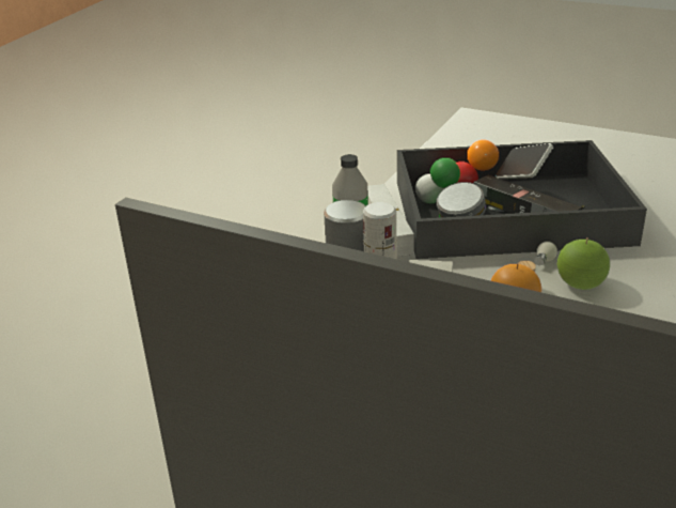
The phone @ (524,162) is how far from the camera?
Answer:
Depth: 149 centimetres.
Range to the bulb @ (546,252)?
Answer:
136 centimetres, roughly.
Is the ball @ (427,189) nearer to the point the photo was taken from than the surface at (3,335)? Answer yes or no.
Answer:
Yes
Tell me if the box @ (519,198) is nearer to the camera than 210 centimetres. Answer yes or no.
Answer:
Yes
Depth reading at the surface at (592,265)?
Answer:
I'd say 126 centimetres.
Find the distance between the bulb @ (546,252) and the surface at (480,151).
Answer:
They're about 28 centimetres apart.
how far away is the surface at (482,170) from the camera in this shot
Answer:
The surface at (482,170) sits about 165 centimetres away.
